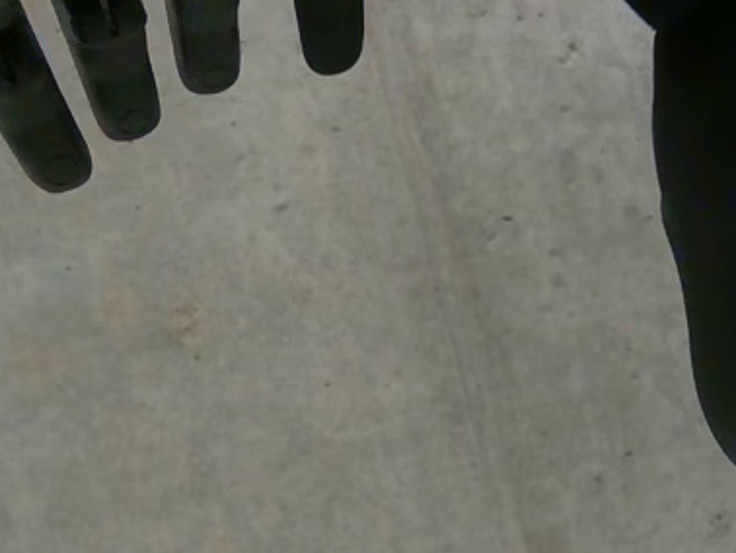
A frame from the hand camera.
**At what distance from the camera does the point at <546, 464> appear? Use centimeters.**
about 73.7cm

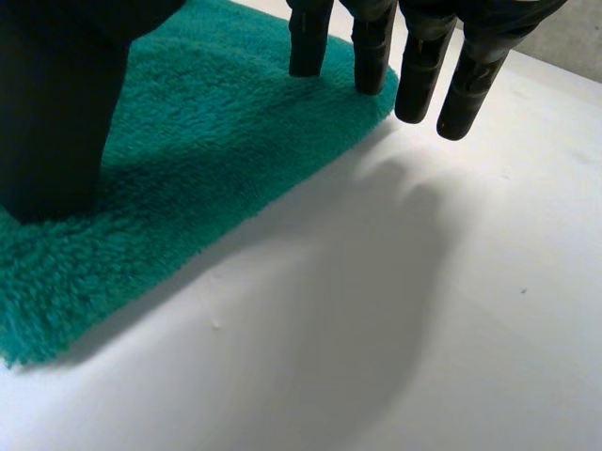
**At what distance from the camera does the point at <551, 60> appear? Use centimeters.**
about 52.4cm

